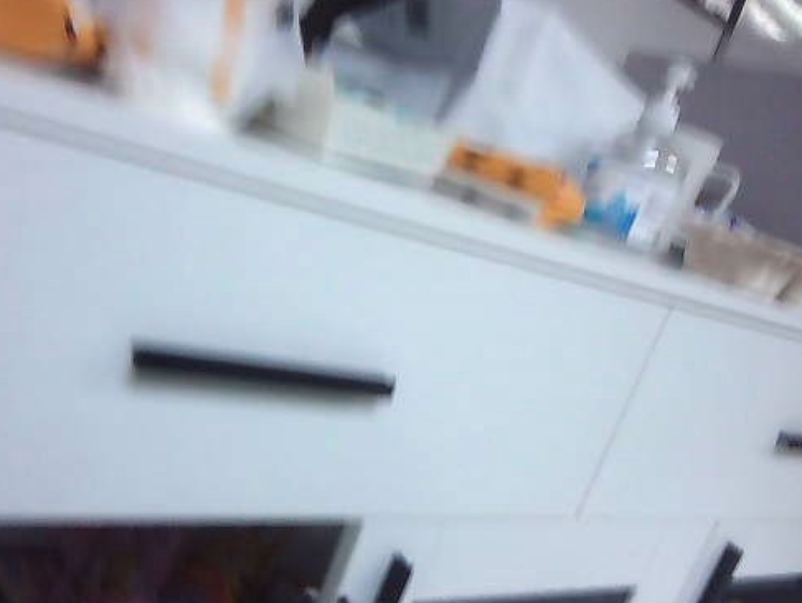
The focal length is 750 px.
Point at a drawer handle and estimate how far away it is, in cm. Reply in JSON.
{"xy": [149, 359], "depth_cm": 36.8}
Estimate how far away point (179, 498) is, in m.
0.421
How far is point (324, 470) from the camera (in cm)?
46.4
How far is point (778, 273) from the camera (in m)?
0.644
